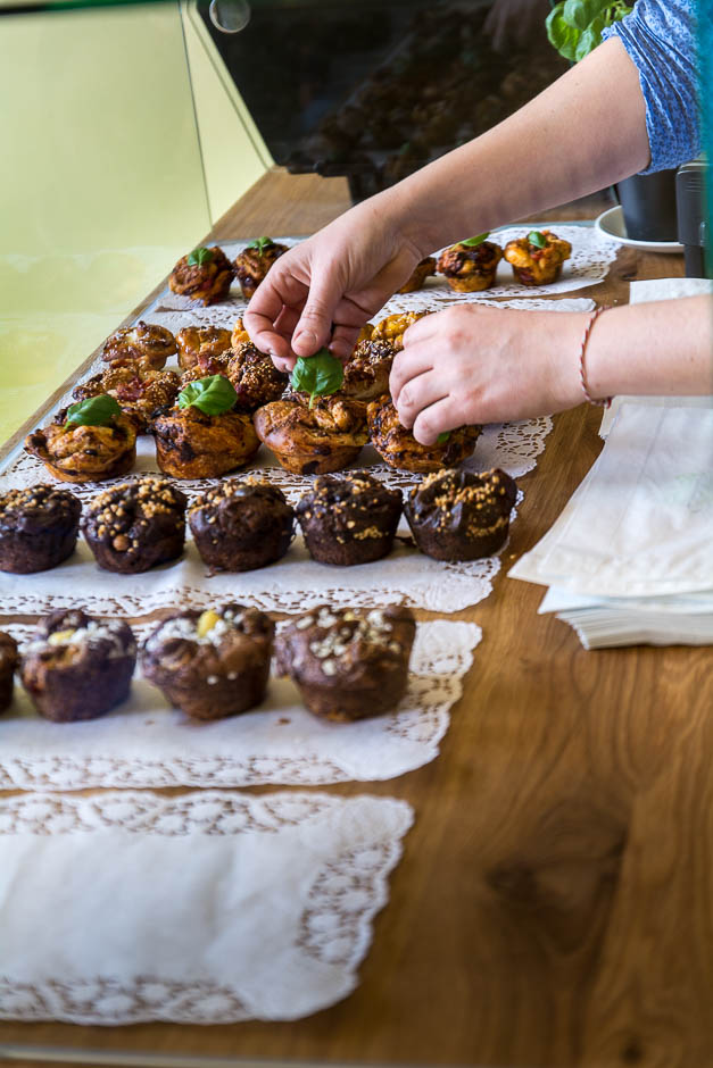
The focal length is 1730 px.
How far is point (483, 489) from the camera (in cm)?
105.6
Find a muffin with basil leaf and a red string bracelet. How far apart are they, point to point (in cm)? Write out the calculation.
Muffin with basil leaf: pixel (86, 441), depth ≈ 119.3 cm
Red string bracelet: pixel (581, 359), depth ≈ 104.8 cm
Offset across the image ≈ 32.4 cm
Depth offset = 119.3 - 104.8 = 14.5 cm
Straight-line distance = √(offset across the image² + depth offset²) = √(32.4² + 14.5²) = 35.5 cm
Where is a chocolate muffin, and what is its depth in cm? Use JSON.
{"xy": [348, 660], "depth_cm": 90.4}
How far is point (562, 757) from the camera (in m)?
0.882
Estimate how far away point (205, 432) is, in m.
1.198
